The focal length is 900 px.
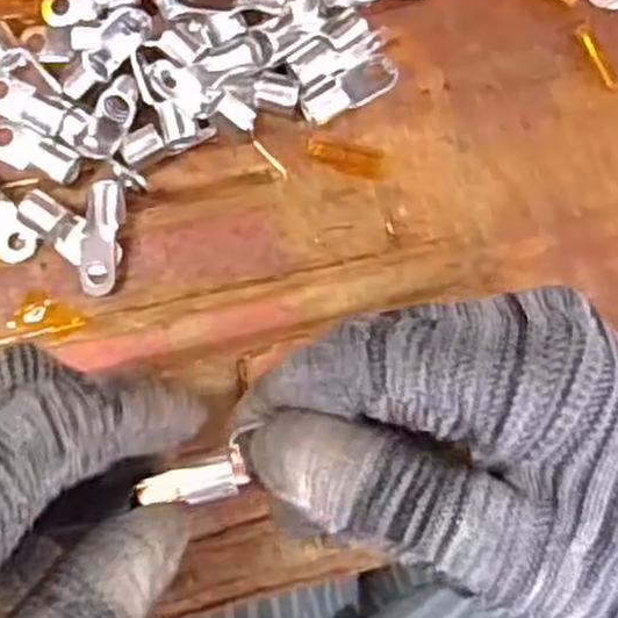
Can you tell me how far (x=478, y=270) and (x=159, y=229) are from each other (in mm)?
93

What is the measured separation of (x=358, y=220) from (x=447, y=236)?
0.03 m

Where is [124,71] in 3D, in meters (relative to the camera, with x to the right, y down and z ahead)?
(-0.055, -0.071, 0.258)

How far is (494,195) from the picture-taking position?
0.870 ft

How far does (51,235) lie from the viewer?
0.846 ft

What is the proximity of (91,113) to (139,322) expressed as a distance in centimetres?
6.3

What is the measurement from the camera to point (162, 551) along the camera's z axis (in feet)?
0.66

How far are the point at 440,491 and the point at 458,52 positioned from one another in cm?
13.9

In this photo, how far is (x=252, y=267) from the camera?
261mm

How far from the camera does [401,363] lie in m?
0.19

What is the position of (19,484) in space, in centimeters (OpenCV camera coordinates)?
(-5.5, 3.2, 17.4)

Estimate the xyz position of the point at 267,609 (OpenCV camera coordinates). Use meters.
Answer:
(-0.016, 0.111, 0.364)

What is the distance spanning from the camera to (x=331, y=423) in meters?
0.20

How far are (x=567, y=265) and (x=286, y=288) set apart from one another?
82 mm

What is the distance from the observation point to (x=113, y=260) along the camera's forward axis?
257 millimetres

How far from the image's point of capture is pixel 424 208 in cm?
26.5

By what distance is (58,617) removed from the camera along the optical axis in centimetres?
18.7

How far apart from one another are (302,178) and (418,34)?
0.193 feet
